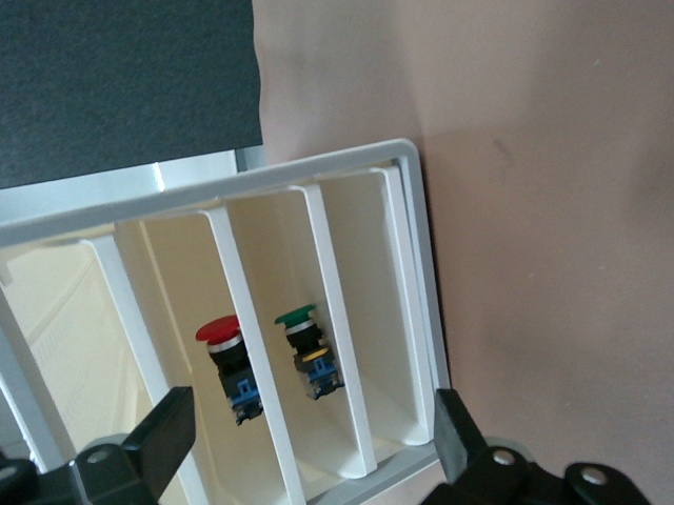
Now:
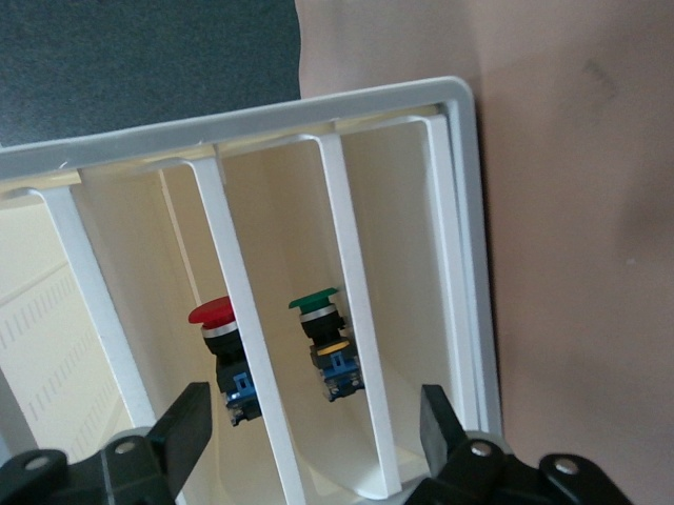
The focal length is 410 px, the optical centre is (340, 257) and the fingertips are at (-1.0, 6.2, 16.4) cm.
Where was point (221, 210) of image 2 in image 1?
[231, 248]
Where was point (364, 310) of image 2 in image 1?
[343, 321]
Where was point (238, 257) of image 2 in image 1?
[244, 283]
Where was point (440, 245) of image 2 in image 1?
[398, 266]
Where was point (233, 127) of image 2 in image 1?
[241, 184]
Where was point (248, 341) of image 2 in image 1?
[252, 352]
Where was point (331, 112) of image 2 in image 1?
[313, 169]
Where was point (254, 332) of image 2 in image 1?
[257, 344]
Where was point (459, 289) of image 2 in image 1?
[415, 300]
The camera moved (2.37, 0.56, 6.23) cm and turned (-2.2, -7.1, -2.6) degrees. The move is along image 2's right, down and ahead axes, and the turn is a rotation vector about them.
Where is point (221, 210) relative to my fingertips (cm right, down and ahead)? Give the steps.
Same point in image 1: (231, 248)
Lens distortion: small
Corrected for the turn = (231, 248) rotated by (2.2, 7.1, 2.6) degrees = (285, 229)
Disparity in x = 285 − 221 = 64 px
Pixels from centre = 285 − 340 = -55 px
Depth = (focal length × move right − pixels from centre × move ahead) ÷ disparity = (410 × 2.37 − (-55) × 6.23) ÷ 64 = (971.7 − (-342.65)) ÷ 64 = 1314.35 ÷ 64 = 20.5 cm
Right of the camera = (x − centre x) × depth ÷ focal length = (221 − 340) × 20.5 ÷ 410 = -6.0 cm
Down from the camera = (y − centre y) × depth ÷ focal length = (210 − 257) × 20.5 ÷ 410 = -2.4 cm
Offset = (right, down, depth) − fingertips = (-6.0, -2.4, 20.5) − (-1.0, 6.2, 16.4) = (-5.0, -8.6, 4.1) cm
Between the fingers? no
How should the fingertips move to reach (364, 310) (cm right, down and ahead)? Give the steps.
Same point in image 1: (343, 321)
Lens distortion: small
Corrected for the turn = (343, 321) rotated by (2.2, 7.1, 2.6) degrees = (391, 307)
Disparity in x = 391 − 364 = 27 px
Pixels from centre = 391 − 340 = 51 px
Depth = (focal length × move right − pixels from centre × move ahead) ÷ disparity = (410 × 2.37 − 51 × 6.23) ÷ 27 = (971.7 − 317.73) ÷ 27 = 653.97 ÷ 27 = 24.2 cm
Right of the camera = (x − centre x) × depth ÷ focal length = (364 − 340) × 24.2 ÷ 410 = 1.4 cm
Down from the camera = (y − centre y) × depth ÷ focal length = (310 − 257) × 24.2 ÷ 410 = 3.1 cm
Offset = (right, down, depth) − fingertips = (1.4, 3.1, 24.2) − (-1.0, 6.2, 16.4) = (2.4, -3.1, 7.8) cm
Between the fingers? no
